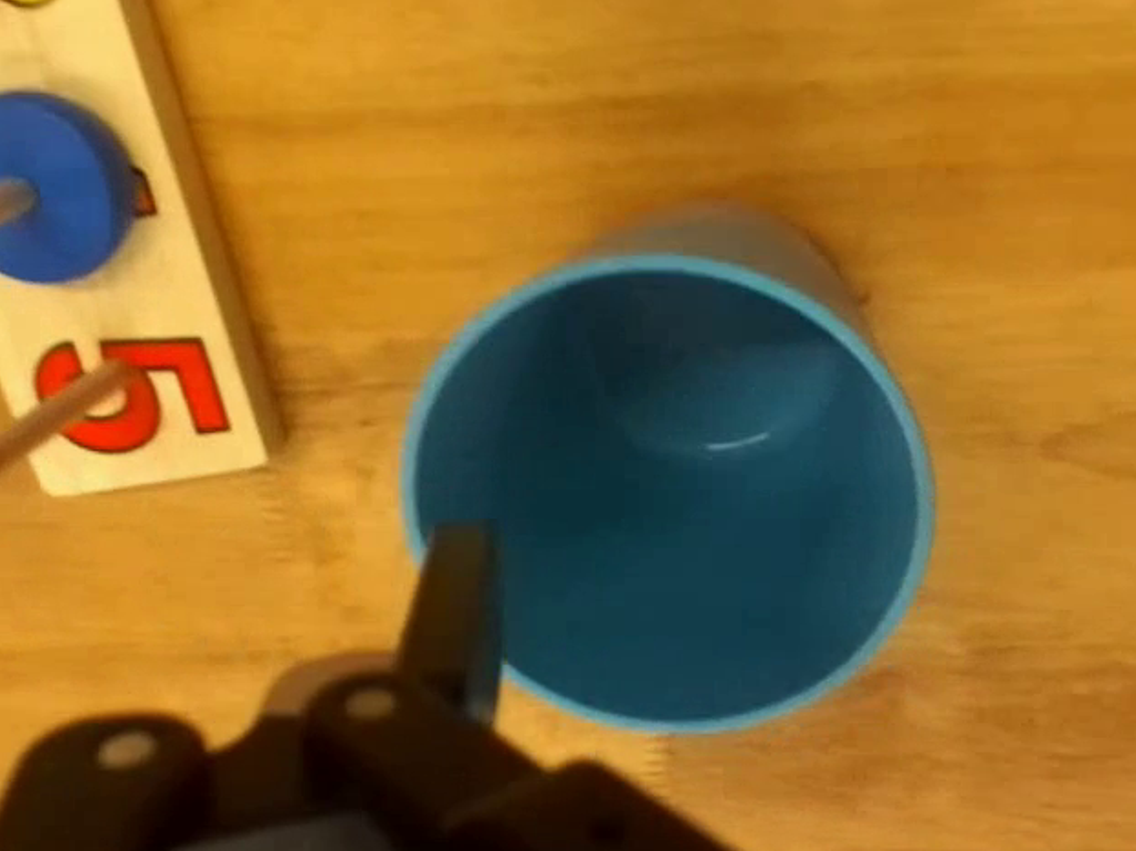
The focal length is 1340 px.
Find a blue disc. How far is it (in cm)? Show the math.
Location: (19, 136)
Edges: (35, 92), (35, 282)
Apparent size = 282 - 92 = 190 px
Real size ≈ 3.7 cm
Depth = focal length × real size / apparent size = 1340 × 3.7 / 190 = 26.1 cm
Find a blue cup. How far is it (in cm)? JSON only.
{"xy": [662, 428], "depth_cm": 28.0}
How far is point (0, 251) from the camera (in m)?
0.266
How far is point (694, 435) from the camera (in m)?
0.279
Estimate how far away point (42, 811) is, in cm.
9.8
